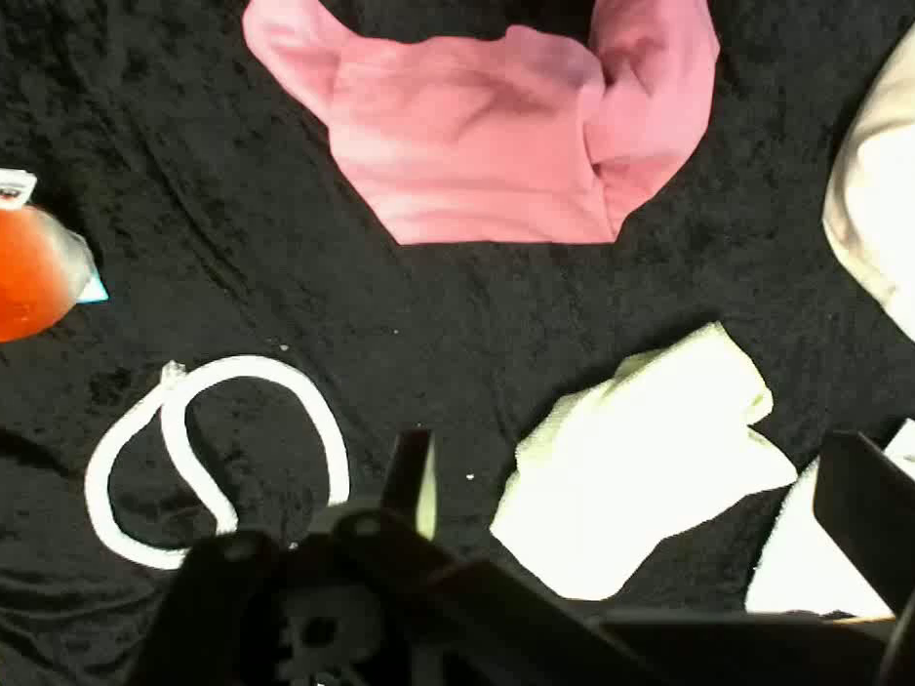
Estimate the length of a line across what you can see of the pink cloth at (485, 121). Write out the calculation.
Physical size ≈ 19.4 cm
Opposite edges: (323, 121), (707, 121)
Size in the image = 707 - 323 = 384 px
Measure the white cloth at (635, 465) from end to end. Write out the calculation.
Physical size ≈ 21.7 cm
Opposite edges: (507, 547), (764, 384)
Size in the image = √((764 - 507)² + (547 - 384)²) = 304 px
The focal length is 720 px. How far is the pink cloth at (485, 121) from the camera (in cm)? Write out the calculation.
Depth = focal length × physical size / size in the image = 720 × 19.4 / 384 = 36.4 cm
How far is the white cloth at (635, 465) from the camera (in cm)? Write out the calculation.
Depth = focal length × physical size / size in the image = 720 × 21.7 / 304 = 51.4 cm
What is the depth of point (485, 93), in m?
0.337
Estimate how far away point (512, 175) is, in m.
0.345
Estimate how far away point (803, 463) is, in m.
0.559
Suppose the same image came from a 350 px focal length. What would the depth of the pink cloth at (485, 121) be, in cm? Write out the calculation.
Depth = focal length × physical size / size in the image = 350 × 19.4 / 384 = 17.7 cm
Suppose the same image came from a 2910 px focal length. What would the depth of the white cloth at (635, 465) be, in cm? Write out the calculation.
Depth = focal length × physical size / size in the image = 2910 × 21.7 / 304 = 207.7 cm
